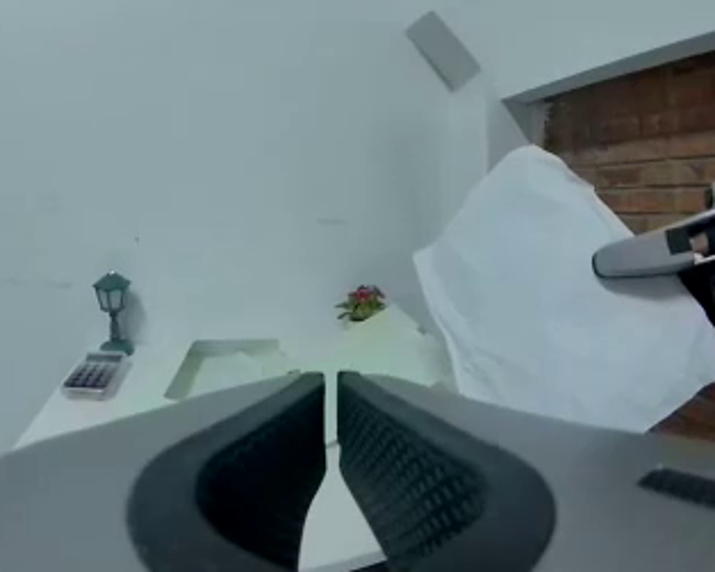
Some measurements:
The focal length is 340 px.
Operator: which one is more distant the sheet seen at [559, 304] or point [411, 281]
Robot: Point [411, 281].
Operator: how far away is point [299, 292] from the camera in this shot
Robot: 88 centimetres.
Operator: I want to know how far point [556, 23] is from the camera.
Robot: 62 centimetres.
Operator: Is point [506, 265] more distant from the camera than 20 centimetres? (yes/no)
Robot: Yes.
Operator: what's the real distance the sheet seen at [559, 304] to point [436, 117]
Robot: 84 centimetres.
